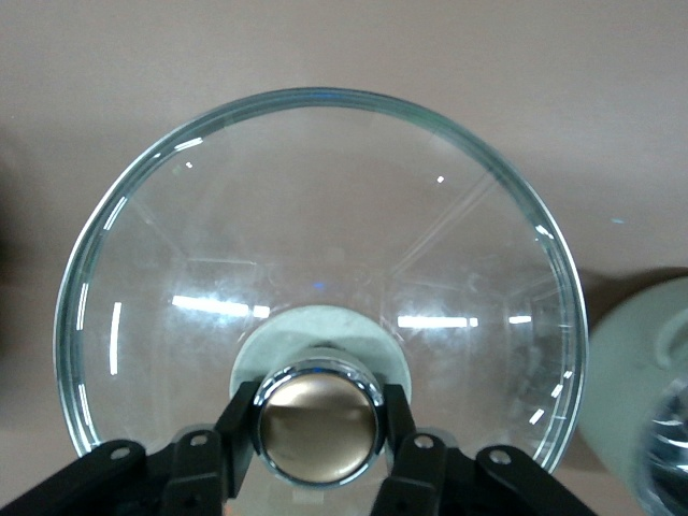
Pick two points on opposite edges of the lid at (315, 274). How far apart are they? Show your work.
Physical size ≈ 22.9 cm
Opposite edges: (68, 266), (577, 283)
Size in the image = √((577 - 68)² + (283 - 266)²) = 509 px
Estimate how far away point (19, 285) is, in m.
0.490
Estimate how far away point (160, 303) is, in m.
0.212
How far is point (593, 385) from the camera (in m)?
0.408
